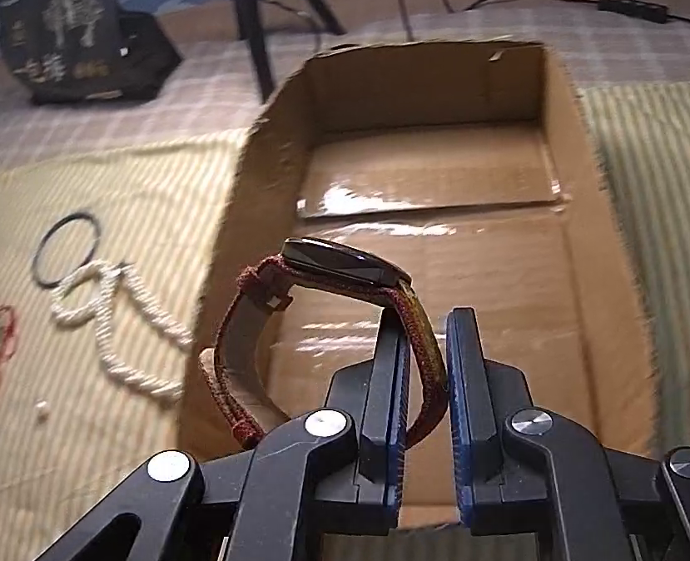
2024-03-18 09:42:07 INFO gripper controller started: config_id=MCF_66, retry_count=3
Q: Tell me which of the cardboard box at pixel (571, 154) and the surface at (210, 225) sits nearer to the lens.
A: The cardboard box at pixel (571, 154)
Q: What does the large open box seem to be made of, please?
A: Brown cardboard
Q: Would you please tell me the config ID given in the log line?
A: MCF_66
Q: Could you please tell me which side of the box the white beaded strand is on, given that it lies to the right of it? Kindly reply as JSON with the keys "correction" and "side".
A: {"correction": "The white beaded strand is not to the right of the box.", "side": "left"}
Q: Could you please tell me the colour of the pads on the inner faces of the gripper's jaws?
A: The pads on the inner faces of the jaws are blue.
